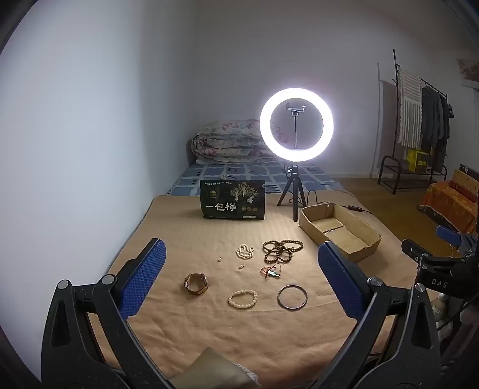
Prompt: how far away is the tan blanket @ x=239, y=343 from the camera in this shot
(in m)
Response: 0.258 m.

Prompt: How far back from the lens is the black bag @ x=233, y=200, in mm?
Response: Approximately 662 mm.

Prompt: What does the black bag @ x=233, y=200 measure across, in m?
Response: That'd be about 0.145 m.

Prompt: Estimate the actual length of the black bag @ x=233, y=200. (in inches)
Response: Estimated 9.3 in.

